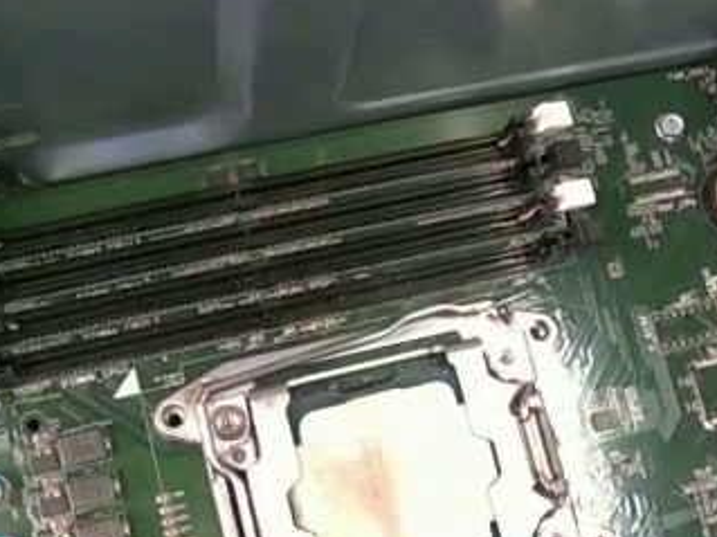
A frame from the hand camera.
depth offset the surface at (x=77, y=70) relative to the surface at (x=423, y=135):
-0.053 m
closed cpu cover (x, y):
(x=392, y=499)
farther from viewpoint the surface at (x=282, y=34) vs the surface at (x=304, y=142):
the surface at (x=304, y=142)
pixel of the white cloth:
can't see any white cloth
